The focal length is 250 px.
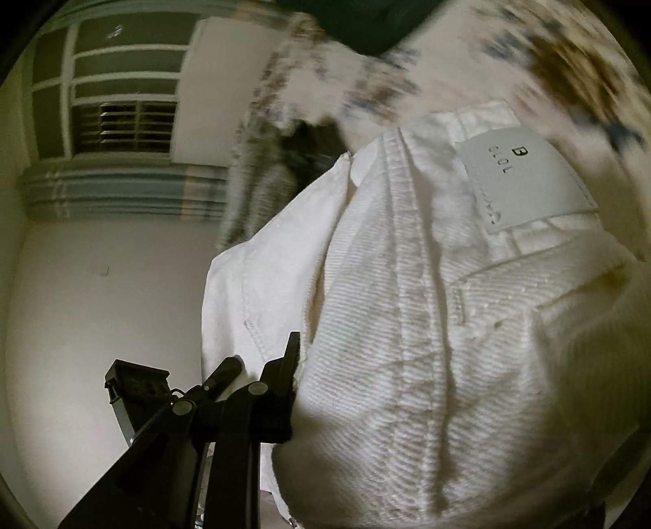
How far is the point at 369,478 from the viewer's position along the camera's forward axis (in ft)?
0.178

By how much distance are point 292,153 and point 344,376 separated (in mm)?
548

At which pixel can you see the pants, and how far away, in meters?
(407, 305), 0.086 meters

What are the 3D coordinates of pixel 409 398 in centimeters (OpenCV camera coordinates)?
(2.5, 3.8, 6.7)

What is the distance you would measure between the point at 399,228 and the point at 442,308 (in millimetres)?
42

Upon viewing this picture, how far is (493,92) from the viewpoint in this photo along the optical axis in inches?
9.71

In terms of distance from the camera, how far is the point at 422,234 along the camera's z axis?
0.102m

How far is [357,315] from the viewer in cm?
9.3

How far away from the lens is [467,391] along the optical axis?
0.213ft

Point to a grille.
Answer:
(121,101)

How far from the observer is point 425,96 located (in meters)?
0.361

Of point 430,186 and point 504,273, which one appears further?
point 430,186

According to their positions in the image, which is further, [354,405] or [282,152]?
[282,152]

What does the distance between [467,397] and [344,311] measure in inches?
2.23

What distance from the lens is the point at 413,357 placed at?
0.245 ft

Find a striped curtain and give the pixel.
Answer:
(121,191)

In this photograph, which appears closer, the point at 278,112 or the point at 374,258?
the point at 374,258

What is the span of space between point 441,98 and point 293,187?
37.0 cm

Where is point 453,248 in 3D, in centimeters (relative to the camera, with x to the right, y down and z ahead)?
(5.4, -1.2, 9.8)

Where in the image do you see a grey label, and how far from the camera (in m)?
[525, 174], 0.097 m

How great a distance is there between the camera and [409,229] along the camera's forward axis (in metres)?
0.105
